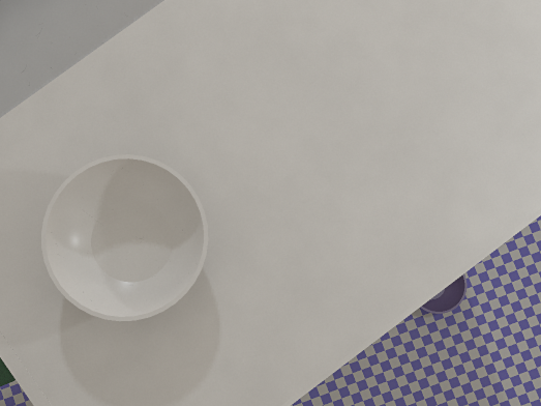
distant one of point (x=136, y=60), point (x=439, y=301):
Point (x=439, y=301).
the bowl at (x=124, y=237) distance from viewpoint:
42 cm.
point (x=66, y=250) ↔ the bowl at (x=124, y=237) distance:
4 cm.
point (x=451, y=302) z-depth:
90 cm.
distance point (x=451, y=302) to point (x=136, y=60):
64 cm.
